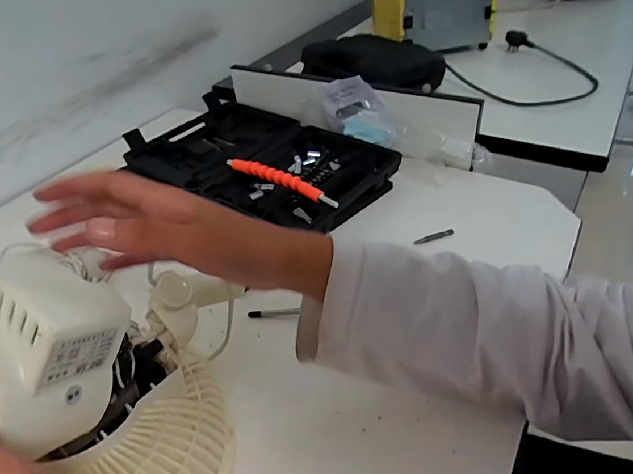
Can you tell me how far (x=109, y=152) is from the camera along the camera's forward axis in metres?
0.635

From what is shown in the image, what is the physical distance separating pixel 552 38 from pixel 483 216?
0.839 meters

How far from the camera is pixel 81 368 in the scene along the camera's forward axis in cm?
22.8

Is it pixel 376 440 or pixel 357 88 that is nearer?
pixel 376 440

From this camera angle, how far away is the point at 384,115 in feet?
1.959

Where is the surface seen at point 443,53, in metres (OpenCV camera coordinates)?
(0.256, -0.369, 0.893)

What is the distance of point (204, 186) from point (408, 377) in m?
0.339

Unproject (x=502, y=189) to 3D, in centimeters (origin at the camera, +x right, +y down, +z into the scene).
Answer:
(23.4, -5.9, 55.8)

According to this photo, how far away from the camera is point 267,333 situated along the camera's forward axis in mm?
420

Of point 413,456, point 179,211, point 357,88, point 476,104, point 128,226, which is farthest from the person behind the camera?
point 357,88

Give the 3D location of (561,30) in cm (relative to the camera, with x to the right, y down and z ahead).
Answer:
(61.0, -51.3, 110.4)

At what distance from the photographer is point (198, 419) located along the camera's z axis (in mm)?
312

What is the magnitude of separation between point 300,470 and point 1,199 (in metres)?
0.556

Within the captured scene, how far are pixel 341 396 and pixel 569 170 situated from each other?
0.459 m

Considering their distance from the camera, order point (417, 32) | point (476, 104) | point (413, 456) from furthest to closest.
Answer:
point (417, 32) → point (476, 104) → point (413, 456)

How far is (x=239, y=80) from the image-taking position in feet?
2.396

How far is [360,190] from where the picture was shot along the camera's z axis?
1.701ft

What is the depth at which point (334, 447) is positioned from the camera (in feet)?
1.116

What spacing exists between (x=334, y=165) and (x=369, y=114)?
0.090 meters

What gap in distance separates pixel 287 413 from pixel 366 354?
3.72 inches

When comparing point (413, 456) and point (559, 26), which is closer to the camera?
point (413, 456)

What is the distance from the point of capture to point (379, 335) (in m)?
0.302

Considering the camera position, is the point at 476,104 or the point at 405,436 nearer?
the point at 405,436
